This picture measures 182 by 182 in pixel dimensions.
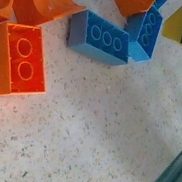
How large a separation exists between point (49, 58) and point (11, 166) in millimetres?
92

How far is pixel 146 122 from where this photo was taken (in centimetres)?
37.7

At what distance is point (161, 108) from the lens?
40.7cm

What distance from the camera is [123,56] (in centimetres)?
31.1

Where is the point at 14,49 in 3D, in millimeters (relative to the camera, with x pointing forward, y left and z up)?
(212, 52, 28)

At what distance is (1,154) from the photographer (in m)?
0.223

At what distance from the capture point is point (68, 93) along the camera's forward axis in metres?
0.280

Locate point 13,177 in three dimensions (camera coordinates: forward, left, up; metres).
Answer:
(0.230, 0.056, -0.062)

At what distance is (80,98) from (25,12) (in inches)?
3.83

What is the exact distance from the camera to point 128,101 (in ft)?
1.149

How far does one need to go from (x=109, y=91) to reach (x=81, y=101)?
0.146ft

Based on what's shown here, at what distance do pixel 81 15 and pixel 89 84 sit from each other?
6.6 cm

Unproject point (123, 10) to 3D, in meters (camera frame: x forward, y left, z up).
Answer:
(0.347, -0.035, 0.088)

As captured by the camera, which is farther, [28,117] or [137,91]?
[137,91]

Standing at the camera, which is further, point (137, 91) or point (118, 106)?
point (137, 91)

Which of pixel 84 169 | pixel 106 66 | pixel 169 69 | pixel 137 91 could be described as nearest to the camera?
pixel 84 169

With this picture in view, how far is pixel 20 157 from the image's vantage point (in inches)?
9.28

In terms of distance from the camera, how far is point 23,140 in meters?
0.239

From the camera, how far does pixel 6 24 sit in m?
0.204

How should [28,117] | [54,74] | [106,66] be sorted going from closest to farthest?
1. [28,117]
2. [54,74]
3. [106,66]

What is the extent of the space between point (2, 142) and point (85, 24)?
0.118m

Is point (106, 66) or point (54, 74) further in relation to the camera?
point (106, 66)

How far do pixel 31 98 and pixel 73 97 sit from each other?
4.8cm
